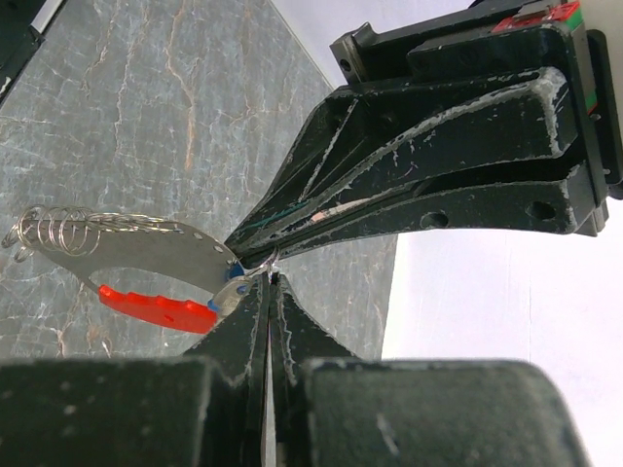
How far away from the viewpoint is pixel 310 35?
27.43 inches

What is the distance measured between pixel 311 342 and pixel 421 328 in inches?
30.48

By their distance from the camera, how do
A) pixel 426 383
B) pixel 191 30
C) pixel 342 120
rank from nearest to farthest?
pixel 426 383 < pixel 342 120 < pixel 191 30

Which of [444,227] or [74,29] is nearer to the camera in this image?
[444,227]

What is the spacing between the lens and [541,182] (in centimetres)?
12.4

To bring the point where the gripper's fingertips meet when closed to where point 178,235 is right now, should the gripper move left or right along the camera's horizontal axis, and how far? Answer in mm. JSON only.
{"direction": "left", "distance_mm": 40}

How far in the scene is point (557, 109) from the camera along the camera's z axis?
110 millimetres

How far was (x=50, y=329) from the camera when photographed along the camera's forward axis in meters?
0.305

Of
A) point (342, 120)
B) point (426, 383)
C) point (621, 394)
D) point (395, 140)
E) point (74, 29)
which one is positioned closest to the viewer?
point (426, 383)

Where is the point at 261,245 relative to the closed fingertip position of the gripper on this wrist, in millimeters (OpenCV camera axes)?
(-5, -12, 15)

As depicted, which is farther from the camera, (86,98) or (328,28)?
(328,28)

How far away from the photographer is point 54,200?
314mm

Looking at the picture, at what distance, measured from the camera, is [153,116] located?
397mm

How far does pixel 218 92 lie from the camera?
1.558ft

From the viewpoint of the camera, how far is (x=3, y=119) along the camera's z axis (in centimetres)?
28.5

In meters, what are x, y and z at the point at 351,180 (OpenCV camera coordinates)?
(0.013, -0.018, 0.145)

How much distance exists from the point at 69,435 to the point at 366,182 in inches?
4.93

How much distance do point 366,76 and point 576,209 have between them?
3.74 inches

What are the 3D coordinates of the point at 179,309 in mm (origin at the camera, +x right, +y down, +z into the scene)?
(-70, 40, 217)

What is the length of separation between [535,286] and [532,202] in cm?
70.3

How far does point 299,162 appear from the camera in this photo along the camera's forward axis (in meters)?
0.182

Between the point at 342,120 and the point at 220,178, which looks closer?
the point at 342,120

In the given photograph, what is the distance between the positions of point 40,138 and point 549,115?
0.336 meters

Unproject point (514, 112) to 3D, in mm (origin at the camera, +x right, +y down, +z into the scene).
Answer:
(52, -31, 113)

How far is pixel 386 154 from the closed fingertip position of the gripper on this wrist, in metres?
0.059

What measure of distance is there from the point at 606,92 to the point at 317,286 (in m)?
0.526

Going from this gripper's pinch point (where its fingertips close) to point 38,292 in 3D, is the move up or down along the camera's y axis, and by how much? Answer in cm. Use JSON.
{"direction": "down", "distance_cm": 2.7}
